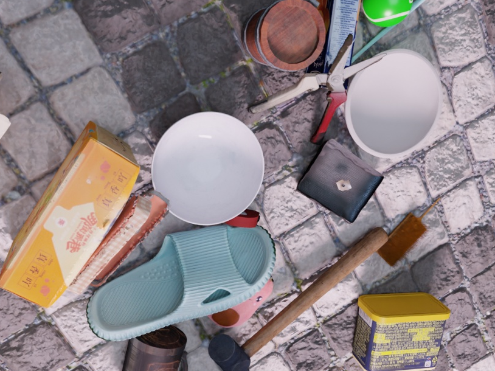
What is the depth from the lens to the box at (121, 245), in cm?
70.6
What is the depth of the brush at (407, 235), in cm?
87.6
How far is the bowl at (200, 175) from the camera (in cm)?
72.9
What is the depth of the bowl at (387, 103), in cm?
79.0
